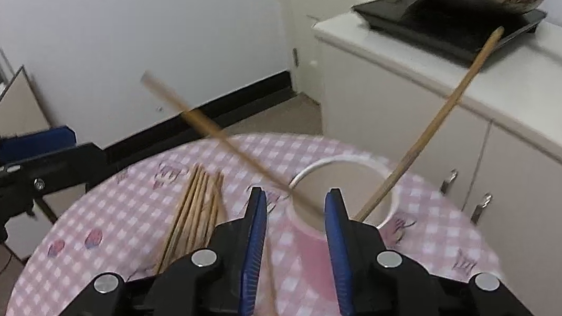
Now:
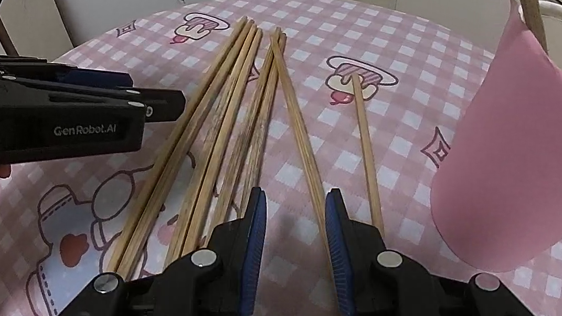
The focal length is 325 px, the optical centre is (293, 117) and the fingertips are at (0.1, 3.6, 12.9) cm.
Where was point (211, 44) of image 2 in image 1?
[178, 187]
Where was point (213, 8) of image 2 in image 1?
[177, 156]
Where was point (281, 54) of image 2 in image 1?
[218, 191]
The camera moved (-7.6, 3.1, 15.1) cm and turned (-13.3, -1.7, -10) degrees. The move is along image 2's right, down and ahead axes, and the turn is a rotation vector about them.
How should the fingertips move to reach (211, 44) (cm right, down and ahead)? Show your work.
In image 1: (178, 187)
Lens distortion: too large to triangulate
Estimated depth ≈ 25.9 cm
Right of the camera ≈ -6.8 cm
Down from the camera ≈ -6.0 cm
From the fingertips = (right, down, depth) - fingertips = (-6.8, -6.0, 25.9) - (0.1, 3.6, 12.9) = (-6.9, -9.6, 13.0) cm
Between the fingers? no
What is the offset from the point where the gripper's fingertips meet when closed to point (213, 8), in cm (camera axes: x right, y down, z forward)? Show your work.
In image 1: (177, 156)
Lens distortion: too large to triangulate
Estimated depth ≈ 30.3 cm
Right of the camera ≈ -7.9 cm
Down from the camera ≈ -10.8 cm
From the fingertips = (right, down, depth) - fingertips = (-7.9, -10.8, 30.3) - (0.1, 3.6, 12.9) = (-8.0, -14.4, 17.4) cm
Between the fingers? no
